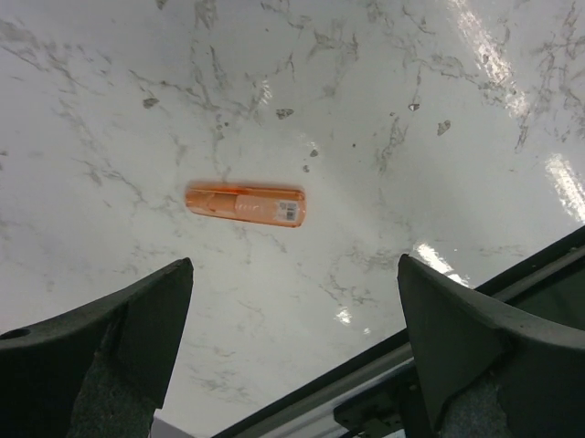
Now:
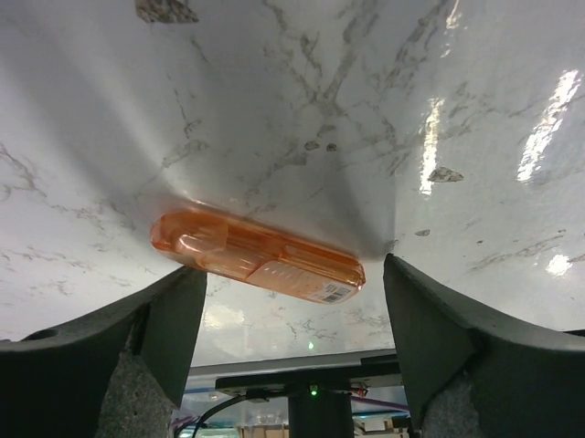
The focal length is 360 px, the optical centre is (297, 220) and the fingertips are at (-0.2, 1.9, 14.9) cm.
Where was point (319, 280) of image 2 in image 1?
[271, 201]
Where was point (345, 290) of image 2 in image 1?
[292, 204]
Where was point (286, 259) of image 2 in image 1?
[248, 193]
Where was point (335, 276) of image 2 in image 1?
[282, 197]
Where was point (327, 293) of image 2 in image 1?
[284, 210]
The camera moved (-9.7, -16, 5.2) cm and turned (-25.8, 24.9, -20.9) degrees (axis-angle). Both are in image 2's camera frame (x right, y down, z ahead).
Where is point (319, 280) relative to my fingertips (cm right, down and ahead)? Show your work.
In image 1: (271, 201)
Lens distortion: small
With the camera's turn undone = (271, 201) rotated by (25.8, -24.9, 20.9) degrees = (128, -40)
Shift in y = -40 − 280 = -320 px
Pixels from centre = -40 − 220 = -260 px
Depth = (focal length × move down − pixels from centre × move ahead) / shift = (360 × (-16) − (-260) × 5.2) / (-320) = (-5760 − (-1352)) / (-320) = -4408 / (-320) = 13.8 cm
Right of the camera = (x − centre x) × depth / focal length = (319 − 297) × 13.8 / 360 = 0.8 cm
Down from the camera = (y − centre y) × depth / focal length = (280 − 220) × 13.8 / 360 = 2.3 cm
Offset = (right, down, depth) − fingertips = (0.8, 2.3, 13.8) − (-0.2, 1.9, 14.9) = (1.0, 0.4, -1.1) cm
Would the fingertips close on that exact spot? yes
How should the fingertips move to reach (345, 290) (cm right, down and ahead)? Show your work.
In image 1: (292, 204)
Lens distortion: small
With the camera's turn undone = (292, 204) rotated by (25.8, -24.9, 20.9) degrees = (155, -20)
Shift in y = -20 − 290 = -310 px
Pixels from centre = -20 − 220 = -240 px
Depth = (focal length × move down − pixels from centre × move ahead) / shift = (360 × (-16) − (-240) × 5.2) / (-310) = (-5760 − (-1248)) / (-310) = -4512 / (-310) = 14.6 cm
Right of the camera = (x − centre x) × depth / focal length = (345 − 297) × 14.6 / 360 = 1.9 cm
Down from the camera = (y − centre y) × depth / focal length = (290 − 220) × 14.6 / 360 = 2.8 cm
Offset = (right, down, depth) − fingertips = (1.9, 2.8, 14.6) − (-0.2, 1.9, 14.9) = (2.1, 0.9, -0.3) cm
Would the fingertips close on that exact spot? maybe
